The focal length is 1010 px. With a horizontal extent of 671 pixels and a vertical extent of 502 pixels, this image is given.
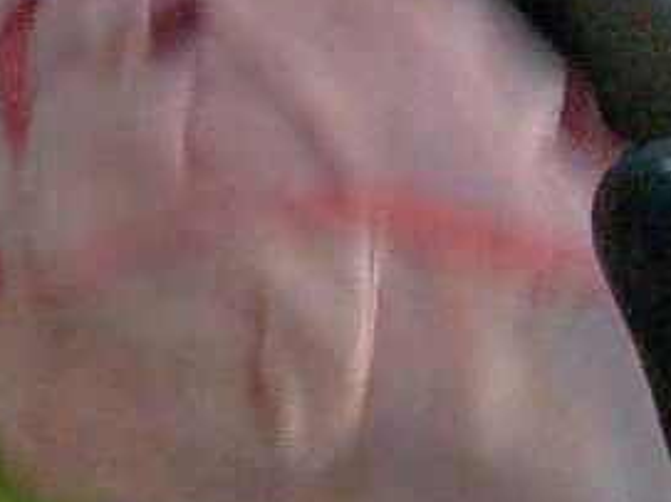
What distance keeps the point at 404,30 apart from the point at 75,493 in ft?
0.40

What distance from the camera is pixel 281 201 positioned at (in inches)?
7.61

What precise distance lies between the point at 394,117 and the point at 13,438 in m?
0.10

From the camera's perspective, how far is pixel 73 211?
8.41 inches

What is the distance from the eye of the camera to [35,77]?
0.25m

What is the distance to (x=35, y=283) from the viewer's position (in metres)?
0.21

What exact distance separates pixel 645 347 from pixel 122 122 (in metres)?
0.14

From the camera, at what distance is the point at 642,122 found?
0.892 feet

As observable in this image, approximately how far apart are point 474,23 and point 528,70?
0.02m

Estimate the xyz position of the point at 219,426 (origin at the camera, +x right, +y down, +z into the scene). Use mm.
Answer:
(-21, 31, 183)

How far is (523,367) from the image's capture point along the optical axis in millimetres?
185

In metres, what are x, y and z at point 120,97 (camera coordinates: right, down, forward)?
(-0.049, -0.034, 0.220)

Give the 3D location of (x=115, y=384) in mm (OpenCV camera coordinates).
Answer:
(-43, 26, 195)

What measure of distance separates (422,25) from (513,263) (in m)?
0.07

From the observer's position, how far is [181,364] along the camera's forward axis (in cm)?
18.6

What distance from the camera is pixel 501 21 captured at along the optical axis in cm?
26.3

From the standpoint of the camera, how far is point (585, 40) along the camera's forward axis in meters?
0.29
